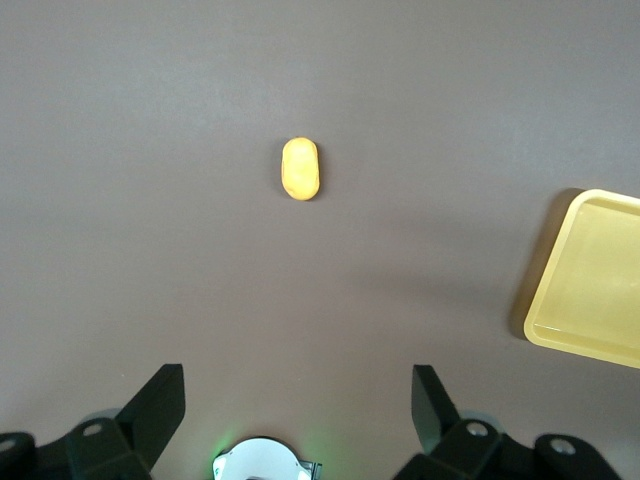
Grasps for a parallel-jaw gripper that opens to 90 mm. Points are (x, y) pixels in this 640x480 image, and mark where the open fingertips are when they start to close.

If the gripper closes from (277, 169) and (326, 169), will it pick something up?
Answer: Yes

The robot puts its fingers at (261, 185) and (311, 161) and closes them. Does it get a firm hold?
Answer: No

